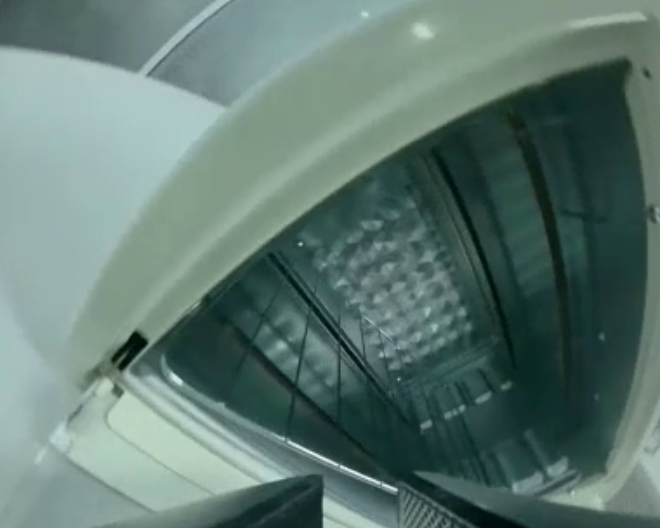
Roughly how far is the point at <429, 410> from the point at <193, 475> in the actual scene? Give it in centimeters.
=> 33.9cm
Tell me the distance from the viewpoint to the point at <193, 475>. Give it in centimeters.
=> 8.2cm
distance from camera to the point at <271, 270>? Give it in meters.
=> 0.279m
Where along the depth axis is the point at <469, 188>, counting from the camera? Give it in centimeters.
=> 23.6cm
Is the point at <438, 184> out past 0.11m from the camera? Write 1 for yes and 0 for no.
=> 1
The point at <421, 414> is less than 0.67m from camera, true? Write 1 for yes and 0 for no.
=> 1
